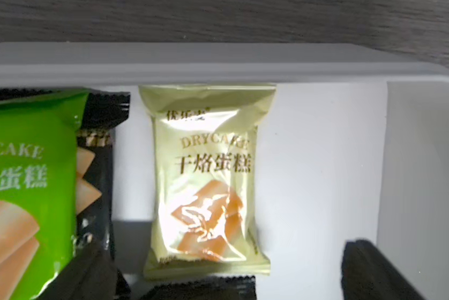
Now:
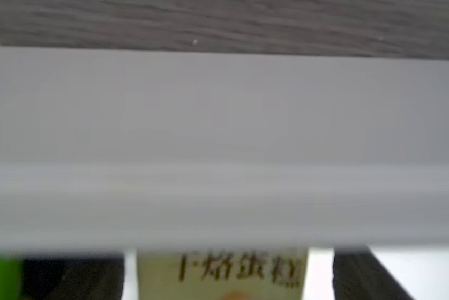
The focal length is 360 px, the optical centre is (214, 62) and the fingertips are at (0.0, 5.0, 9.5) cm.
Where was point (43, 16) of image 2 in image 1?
[96, 24]
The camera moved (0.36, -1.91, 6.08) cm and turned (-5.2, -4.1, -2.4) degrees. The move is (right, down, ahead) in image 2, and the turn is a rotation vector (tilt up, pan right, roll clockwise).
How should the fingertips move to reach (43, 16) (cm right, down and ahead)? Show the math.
In image 1: (96, 24)
Lens distortion: small
Corrected for the turn = (96, 24) rotated by (5.2, 4.1, 2.4) degrees = (125, -13)
Shift in x = 125 − 43 = 82 px
Pixels from centre = 125 − 214 = -89 px
Depth = (focal length × move right − pixels from centre × move ahead) / shift = (360 × 0.36 − (-89) × 6.08) / 82 = (129.6 − (-541.12)) / 82 = 670.72 / 82 = 8.2 cm
Right of the camera = (x − centre x) × depth / focal length = (43 − 214) × 8.2 / 360 = -3.9 cm
Down from the camera = (y − centre y) × depth / focal length = (16 − 62) × 8.2 / 360 = -1.0 cm
Offset = (right, down, depth) − fingertips = (-3.9, -1.0, 8.2) − (0.0, 5.0, 9.5) = (-3.9, -6.0, -1.3) cm
Between the fingers? no
